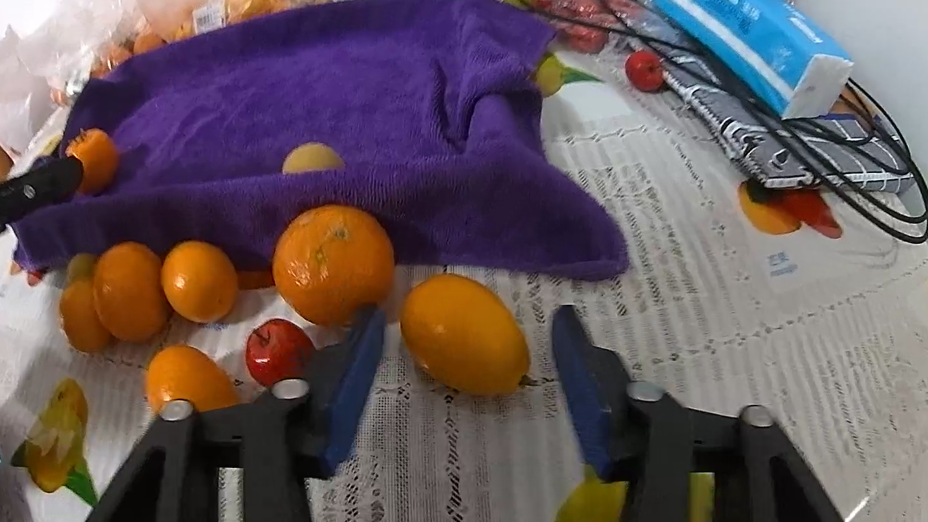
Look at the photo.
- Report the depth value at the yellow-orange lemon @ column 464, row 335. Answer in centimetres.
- 10.8 centimetres
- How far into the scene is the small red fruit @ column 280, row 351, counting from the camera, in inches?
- 4.4 inches
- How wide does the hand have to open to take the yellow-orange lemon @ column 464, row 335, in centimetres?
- 4.3 centimetres
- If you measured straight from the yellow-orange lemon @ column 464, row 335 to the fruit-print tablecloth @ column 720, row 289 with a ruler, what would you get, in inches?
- 4.2 inches
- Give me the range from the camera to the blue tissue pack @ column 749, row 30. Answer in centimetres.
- 19.7 centimetres
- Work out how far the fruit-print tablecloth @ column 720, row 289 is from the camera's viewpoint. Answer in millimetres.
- 137 millimetres
